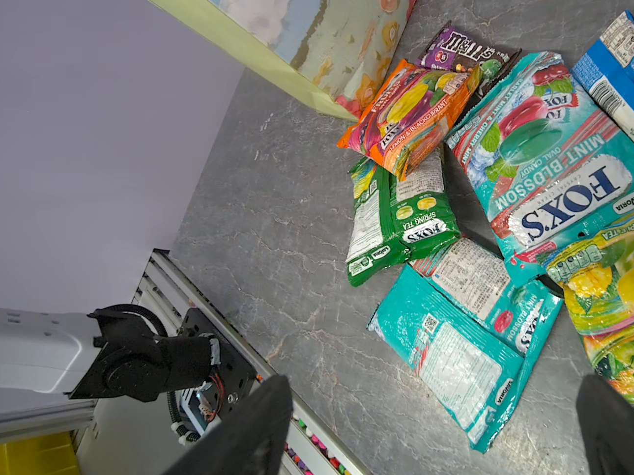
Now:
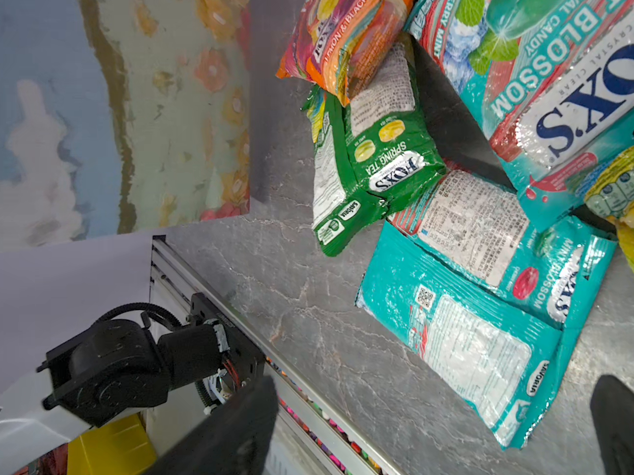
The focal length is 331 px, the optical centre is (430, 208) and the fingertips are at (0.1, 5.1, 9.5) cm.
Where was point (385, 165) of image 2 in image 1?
[418, 225]
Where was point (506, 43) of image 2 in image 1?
[509, 167]
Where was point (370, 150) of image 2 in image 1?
[408, 212]
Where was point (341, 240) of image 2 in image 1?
[366, 274]
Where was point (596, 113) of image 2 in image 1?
[558, 219]
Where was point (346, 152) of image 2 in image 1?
[389, 211]
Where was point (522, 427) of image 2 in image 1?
[488, 430]
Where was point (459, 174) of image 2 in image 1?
[466, 241]
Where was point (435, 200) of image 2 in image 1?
[448, 255]
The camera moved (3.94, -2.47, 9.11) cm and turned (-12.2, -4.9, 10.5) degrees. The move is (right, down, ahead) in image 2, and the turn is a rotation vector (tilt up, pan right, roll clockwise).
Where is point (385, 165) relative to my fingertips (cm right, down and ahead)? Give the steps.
In image 1: (418, 225)
Lens distortion: small
Without the rotation = (418, 225) rotated by (12.2, 4.9, -10.5) degrees = (443, 154)
Disparity in x = 443 - 385 = 58 px
Pixels from centre = 443 - 430 = 13 px
Depth = (focal length · move right - pixels from centre · move ahead) / disparity = (331 · 3.94 - 13 · 9.11) / 58 = (1304.14 - 118.43) / 58 = 1185.71 / 58 = 20.4 cm
Right of the camera ≈ -2.7 cm
Down from the camera ≈ -2.4 cm
From the fingertips = (right, down, depth) - fingertips = (-2.7, -2.4, 20.4) - (0.1, 5.1, 9.5) = (-2.8, -7.5, 10.9) cm
Would the fingertips close on that exact spot? no
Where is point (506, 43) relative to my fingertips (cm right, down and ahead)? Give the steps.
In image 1: (509, 167)
Lens distortion: small, but non-square pixels can throw off triangulation
Depth ≈ 17.4 cm
Right of the camera ≈ 4.0 cm
Down from the camera ≈ -8.0 cm
From the fingertips = (right, down, depth) - fingertips = (4.0, -8.0, 17.4) - (0.1, 5.1, 9.5) = (3.9, -13.1, 7.9) cm
Would the fingertips close on that exact spot? no
